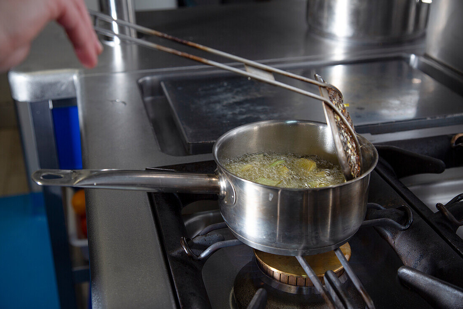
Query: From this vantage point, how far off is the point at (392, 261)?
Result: 0.854 metres
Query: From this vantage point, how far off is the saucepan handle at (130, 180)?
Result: 0.749 metres
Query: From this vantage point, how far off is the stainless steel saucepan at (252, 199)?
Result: 0.729 metres
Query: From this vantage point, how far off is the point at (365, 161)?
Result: 0.796 metres
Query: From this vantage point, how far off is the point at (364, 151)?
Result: 0.801 metres
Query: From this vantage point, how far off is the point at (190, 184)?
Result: 0.767 metres
